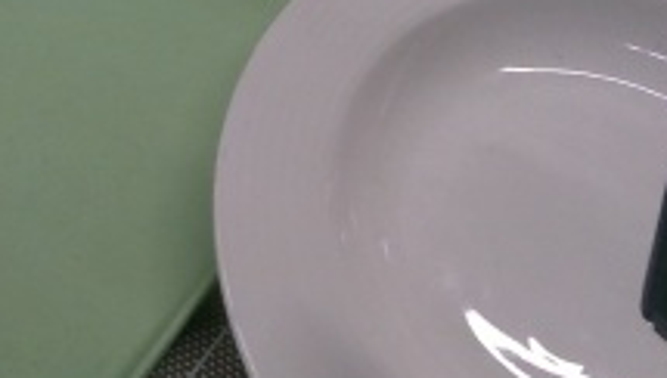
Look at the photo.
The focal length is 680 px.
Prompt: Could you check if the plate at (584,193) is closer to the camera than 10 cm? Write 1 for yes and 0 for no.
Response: 0

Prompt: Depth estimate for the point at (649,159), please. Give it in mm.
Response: 211 mm, roughly.

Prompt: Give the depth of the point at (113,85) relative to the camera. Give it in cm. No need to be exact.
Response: It's about 22 cm away.

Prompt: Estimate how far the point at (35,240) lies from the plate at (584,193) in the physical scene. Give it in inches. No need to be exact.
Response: approx 6 in

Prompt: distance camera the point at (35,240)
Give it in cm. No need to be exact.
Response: Close to 19 cm.

